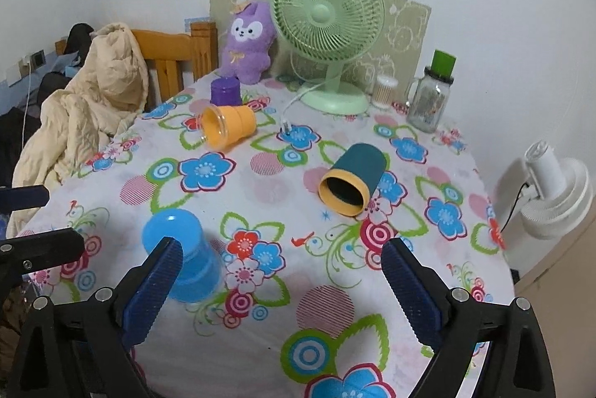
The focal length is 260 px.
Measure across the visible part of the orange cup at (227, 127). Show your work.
Actual size ~ 9.4 cm
Edge pixels: (201, 127), (256, 127)
Apparent size = 256 - 201 = 55 px
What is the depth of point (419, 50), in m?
0.532
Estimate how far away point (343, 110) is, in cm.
53.3
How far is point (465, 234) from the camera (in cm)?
30.0
